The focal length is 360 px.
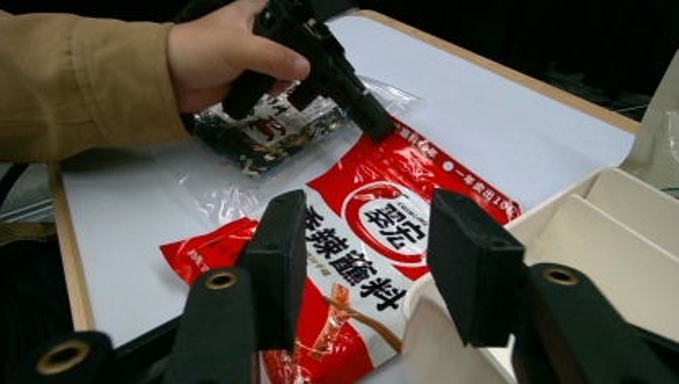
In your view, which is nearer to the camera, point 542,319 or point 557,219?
point 542,319

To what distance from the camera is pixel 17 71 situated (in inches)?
9.95

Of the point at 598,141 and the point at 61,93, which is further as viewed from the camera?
the point at 598,141

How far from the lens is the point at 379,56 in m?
0.513

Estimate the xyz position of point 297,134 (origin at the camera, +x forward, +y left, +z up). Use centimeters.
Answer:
(34.6, 4.1, 5.6)

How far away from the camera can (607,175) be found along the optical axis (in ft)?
0.784

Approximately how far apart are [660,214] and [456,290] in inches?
8.56

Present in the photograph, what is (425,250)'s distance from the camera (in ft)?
0.860

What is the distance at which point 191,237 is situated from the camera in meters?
0.253

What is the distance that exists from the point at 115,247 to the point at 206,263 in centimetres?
8.9

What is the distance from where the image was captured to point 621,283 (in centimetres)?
20.5

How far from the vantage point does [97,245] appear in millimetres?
267

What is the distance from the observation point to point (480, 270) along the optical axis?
75 millimetres

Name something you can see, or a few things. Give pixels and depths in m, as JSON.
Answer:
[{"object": "red seasoning packet", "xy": [384, 218], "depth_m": 0.281}, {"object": "white divided tray", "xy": [629, 234], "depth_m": 0.195}, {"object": "green snack pouch", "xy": [661, 136], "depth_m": 0.231}]

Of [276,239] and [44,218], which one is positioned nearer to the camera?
[276,239]

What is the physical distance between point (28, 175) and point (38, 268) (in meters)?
1.282

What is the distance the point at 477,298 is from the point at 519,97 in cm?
43.0

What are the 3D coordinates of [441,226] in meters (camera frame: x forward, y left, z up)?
(0.096, -0.027, -0.009)
